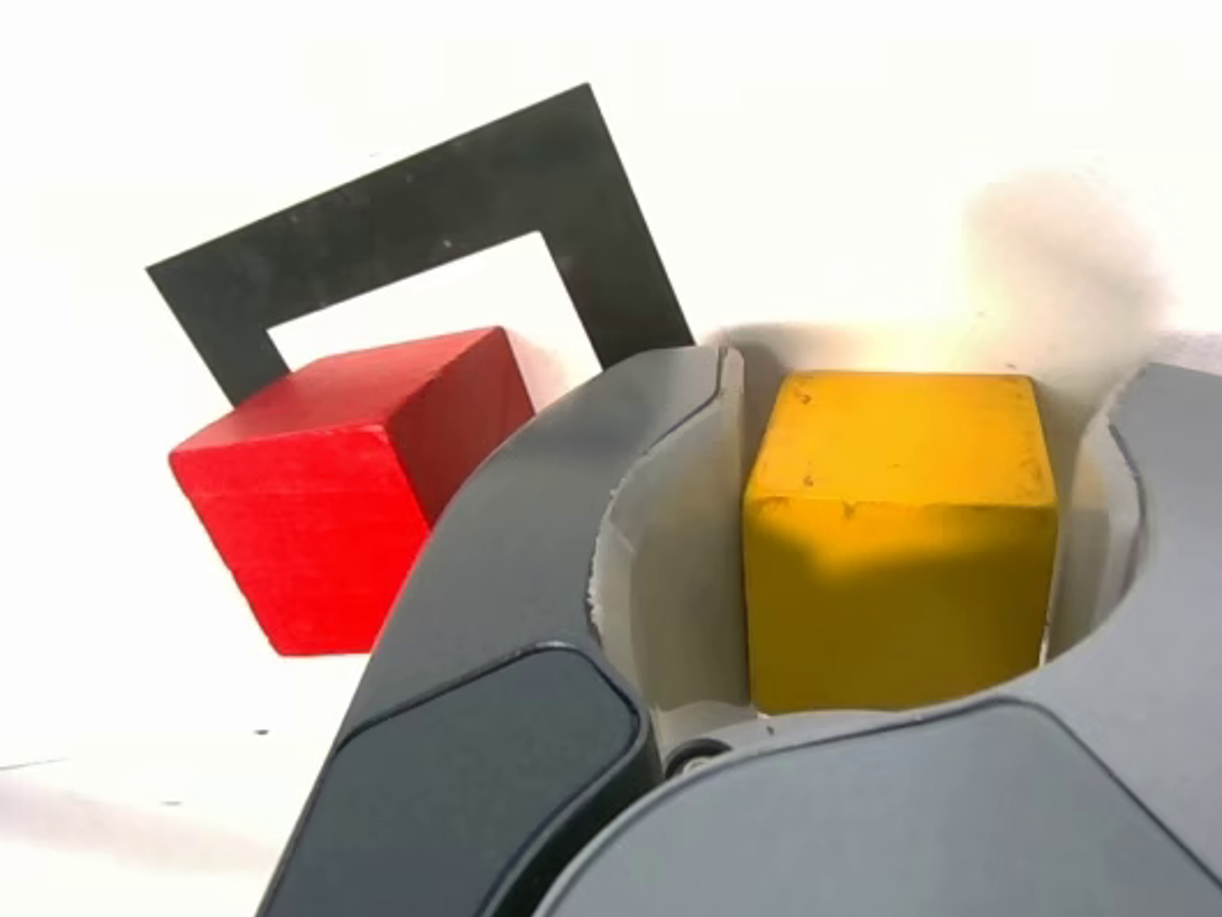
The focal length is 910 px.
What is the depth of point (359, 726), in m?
0.071
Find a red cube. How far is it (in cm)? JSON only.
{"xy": [319, 486], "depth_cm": 13.1}
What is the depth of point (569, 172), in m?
0.143
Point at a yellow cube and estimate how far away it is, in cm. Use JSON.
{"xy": [902, 500], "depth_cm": 11.1}
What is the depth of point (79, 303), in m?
0.175
